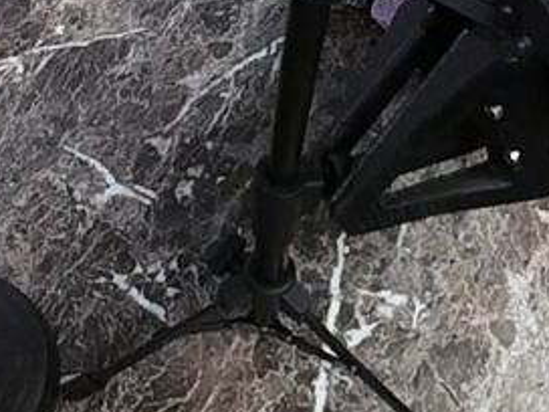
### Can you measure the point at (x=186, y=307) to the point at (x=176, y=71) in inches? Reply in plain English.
About 6.4 inches apart.

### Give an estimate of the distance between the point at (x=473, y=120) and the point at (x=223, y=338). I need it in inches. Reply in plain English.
I get 7.8 inches.

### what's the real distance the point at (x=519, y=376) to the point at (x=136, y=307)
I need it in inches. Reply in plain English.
Best guess: 8.4 inches.

